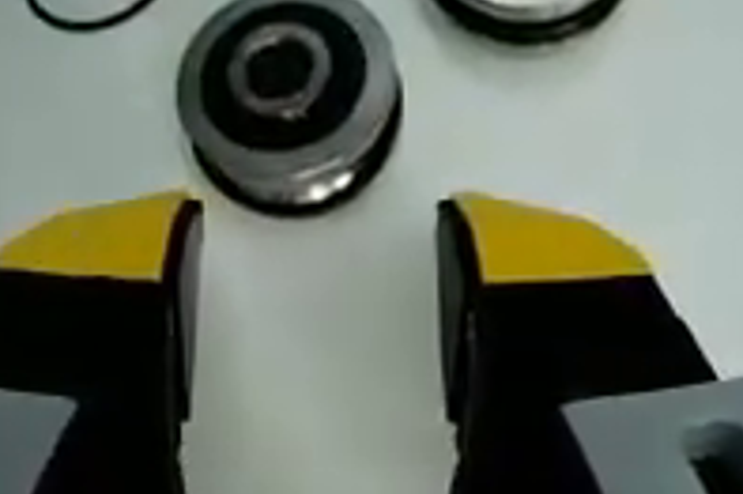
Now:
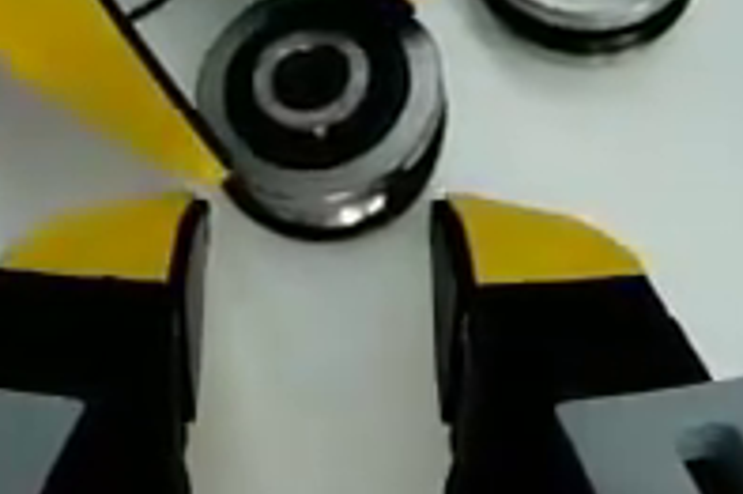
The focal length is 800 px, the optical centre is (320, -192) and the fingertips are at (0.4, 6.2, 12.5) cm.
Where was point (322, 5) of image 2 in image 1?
[289, 3]
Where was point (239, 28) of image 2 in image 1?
[214, 26]
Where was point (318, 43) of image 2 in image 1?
[286, 37]
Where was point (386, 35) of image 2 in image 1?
[345, 29]
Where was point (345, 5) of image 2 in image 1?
[309, 2]
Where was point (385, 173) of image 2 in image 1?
[349, 153]
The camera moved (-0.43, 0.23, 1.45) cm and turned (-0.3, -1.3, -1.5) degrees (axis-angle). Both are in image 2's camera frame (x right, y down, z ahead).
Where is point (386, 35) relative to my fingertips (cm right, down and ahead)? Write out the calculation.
In image 1: (345, 29)
Lens distortion: small
Corrected for the turn = (345, 29) rotated by (0.3, 1.3, 1.5) degrees = (357, 26)
Parallax in x = 357 - 386 = -29 px
Pixels from centre = 357 - 320 = 37 px
Depth = (focal length * move right - pixels from centre * move ahead) / parallax = (800 * (-0.43) - 37 * 1.45) / (-29) = (-344 - 53.65) / (-29) = -397.65 / (-29) = 13.7 cm
Right of the camera = (x - centre x) * depth / focal length = (386 - 320) * 13.7 / 800 = 1.1 cm
Down from the camera = (y - centre y) * depth / focal length = (35 - (-192)) * 13.7 / 800 = 3.9 cm
Offset = (right, down, depth) - fingertips = (1.1, 3.9, 13.7) - (0.4, 6.2, 12.5) = (0.7, -2.3, 1.2) cm
Between the fingers? no
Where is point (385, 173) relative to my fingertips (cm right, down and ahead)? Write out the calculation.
In image 1: (349, 153)
Lens distortion: too large to triangulate
Depth: about 11.6 cm
Right of the camera: about 1.0 cm
Down from the camera: about 5.7 cm
Offset = (right, down, depth) - fingertips = (1.0, 5.7, 11.6) - (0.4, 6.2, 12.5) = (0.6, -0.5, -0.9) cm
Between the fingers? yes
